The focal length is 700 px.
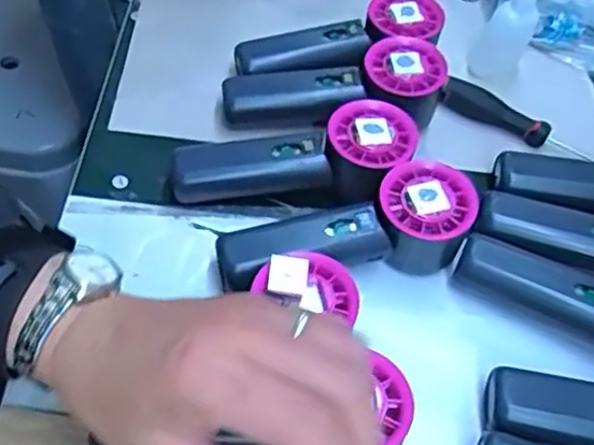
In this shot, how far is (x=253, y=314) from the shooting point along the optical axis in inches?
11.46

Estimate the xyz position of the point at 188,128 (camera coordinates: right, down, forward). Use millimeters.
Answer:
(-79, -69, 497)

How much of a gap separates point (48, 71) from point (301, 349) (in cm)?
68.8

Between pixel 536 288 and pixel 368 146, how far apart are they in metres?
0.130

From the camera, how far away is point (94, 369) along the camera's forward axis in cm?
28.7

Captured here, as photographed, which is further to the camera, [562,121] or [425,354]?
[562,121]

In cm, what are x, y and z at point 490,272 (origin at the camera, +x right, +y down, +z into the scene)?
(11.5, 2.9, 43.5)

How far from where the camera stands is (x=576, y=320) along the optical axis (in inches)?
16.76

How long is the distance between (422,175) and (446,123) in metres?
0.124

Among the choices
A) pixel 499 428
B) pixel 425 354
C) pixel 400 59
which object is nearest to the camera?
pixel 499 428

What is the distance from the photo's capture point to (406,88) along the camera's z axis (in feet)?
1.578

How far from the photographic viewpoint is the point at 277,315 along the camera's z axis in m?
0.294

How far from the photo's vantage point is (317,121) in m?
0.499

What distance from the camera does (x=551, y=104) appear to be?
1.989 feet

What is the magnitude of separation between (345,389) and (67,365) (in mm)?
118

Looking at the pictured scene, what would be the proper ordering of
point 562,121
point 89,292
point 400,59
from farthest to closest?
point 562,121 > point 400,59 > point 89,292

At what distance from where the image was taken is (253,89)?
19.33 inches

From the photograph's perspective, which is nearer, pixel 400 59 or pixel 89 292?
pixel 89 292

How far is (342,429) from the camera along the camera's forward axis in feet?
0.853

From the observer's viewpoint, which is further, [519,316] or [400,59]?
[400,59]

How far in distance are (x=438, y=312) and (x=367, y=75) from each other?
0.557 feet

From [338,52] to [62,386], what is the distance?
31.7cm

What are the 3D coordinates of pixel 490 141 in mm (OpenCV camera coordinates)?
(144, -63, 538)
